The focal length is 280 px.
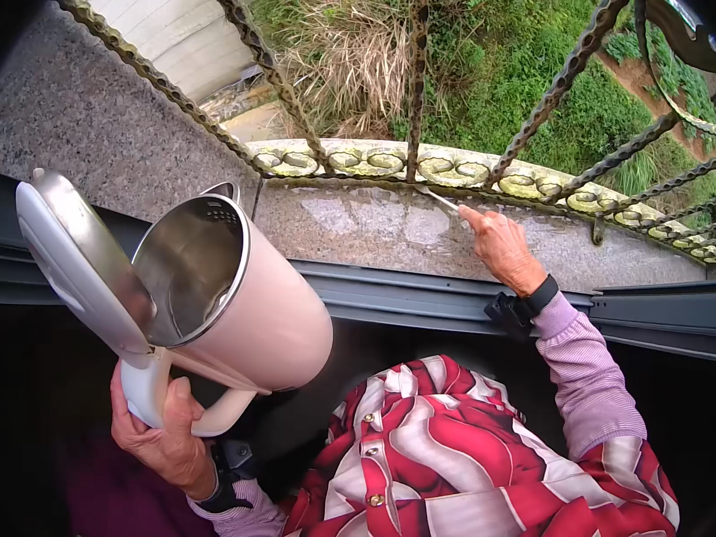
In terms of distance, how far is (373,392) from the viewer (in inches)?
14.29

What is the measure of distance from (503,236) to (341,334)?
1.137m

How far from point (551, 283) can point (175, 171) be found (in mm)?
468

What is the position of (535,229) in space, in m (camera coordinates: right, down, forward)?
(0.300, -0.068, 0.392)

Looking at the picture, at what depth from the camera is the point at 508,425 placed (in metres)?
0.198

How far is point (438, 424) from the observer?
0.223 metres

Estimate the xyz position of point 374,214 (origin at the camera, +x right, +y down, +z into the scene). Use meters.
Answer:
(0.026, -0.086, 0.428)

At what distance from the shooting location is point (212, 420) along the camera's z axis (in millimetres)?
201

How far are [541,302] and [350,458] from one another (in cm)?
26.6

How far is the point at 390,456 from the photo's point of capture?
19.9 centimetres

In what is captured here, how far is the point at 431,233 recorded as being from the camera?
41.5 centimetres

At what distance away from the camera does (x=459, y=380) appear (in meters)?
0.342

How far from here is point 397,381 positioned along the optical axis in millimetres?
355

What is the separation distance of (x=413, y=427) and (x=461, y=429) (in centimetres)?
5.0

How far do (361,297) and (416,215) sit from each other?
0.156 meters

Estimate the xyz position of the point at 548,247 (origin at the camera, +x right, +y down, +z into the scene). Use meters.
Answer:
(0.323, -0.038, 0.386)

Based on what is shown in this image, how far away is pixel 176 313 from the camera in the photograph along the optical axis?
22.5cm
